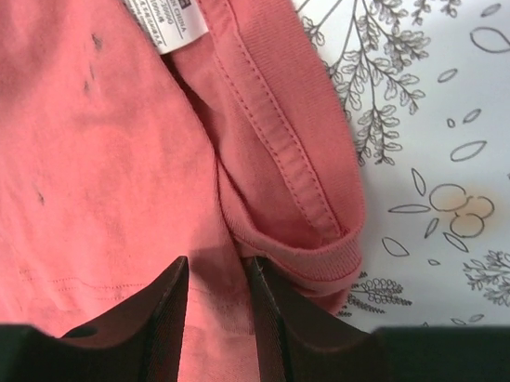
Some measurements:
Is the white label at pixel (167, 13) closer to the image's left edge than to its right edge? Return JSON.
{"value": "yes"}
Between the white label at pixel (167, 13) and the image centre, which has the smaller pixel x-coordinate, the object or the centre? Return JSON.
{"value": "the object"}
